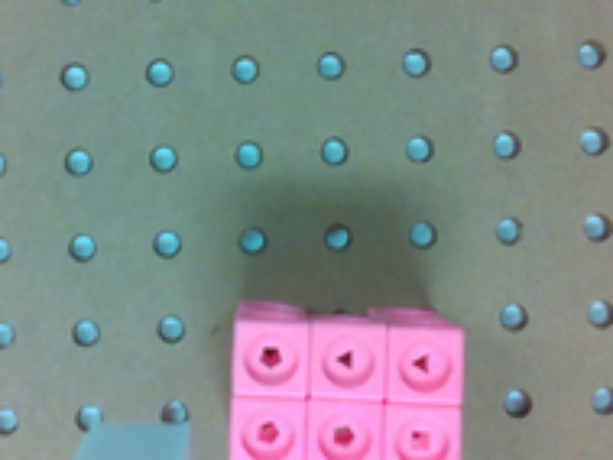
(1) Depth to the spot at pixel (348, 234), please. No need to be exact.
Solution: 0.30 meters
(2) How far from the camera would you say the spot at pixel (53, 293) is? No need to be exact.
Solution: 0.29 meters
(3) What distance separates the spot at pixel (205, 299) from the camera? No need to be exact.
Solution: 0.29 meters
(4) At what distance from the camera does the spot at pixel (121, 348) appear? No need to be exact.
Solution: 0.29 meters
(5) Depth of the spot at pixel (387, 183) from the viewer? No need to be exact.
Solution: 0.29 meters
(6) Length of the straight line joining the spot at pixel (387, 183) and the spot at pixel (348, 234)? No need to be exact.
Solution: 0.02 meters
